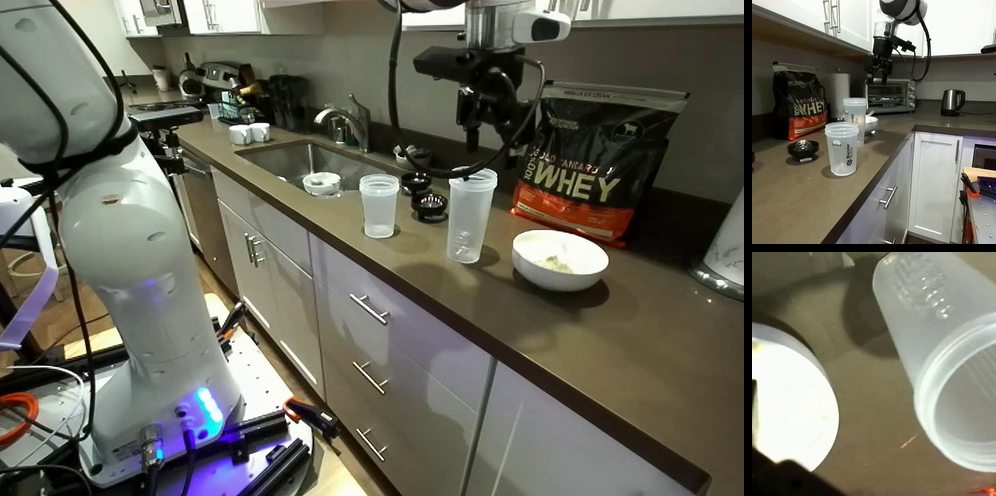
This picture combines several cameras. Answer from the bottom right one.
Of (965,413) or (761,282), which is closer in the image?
(965,413)

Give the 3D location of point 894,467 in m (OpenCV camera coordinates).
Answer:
(0.020, 0.103, 0.519)

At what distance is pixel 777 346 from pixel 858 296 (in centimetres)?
9.9

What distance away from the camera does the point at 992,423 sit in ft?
0.968

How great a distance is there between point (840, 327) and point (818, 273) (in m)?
0.056

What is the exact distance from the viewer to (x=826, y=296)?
0.393m

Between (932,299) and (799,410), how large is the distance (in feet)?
0.495

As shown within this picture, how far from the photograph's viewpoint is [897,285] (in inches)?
13.12

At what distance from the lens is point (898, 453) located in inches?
20.01

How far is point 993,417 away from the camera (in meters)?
0.300

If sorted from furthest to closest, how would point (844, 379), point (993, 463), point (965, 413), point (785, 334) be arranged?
1. point (844, 379)
2. point (785, 334)
3. point (965, 413)
4. point (993, 463)

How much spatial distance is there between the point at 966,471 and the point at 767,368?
288 millimetres

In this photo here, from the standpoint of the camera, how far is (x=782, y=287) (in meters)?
0.379

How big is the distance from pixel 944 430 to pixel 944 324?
0.195ft

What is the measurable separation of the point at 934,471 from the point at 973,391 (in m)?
0.230

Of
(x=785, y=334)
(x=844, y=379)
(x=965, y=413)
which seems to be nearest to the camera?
(x=965, y=413)

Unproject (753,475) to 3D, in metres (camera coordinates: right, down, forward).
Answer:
(-0.025, 0.021, 0.094)

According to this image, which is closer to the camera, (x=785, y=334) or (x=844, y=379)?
(x=785, y=334)

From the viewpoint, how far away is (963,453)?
0.270m

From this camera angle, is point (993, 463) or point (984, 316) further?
point (993, 463)

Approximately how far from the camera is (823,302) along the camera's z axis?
39.5 centimetres

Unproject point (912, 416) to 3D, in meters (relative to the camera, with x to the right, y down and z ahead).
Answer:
(0.037, 0.043, 0.484)

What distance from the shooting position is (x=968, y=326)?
9.27 inches
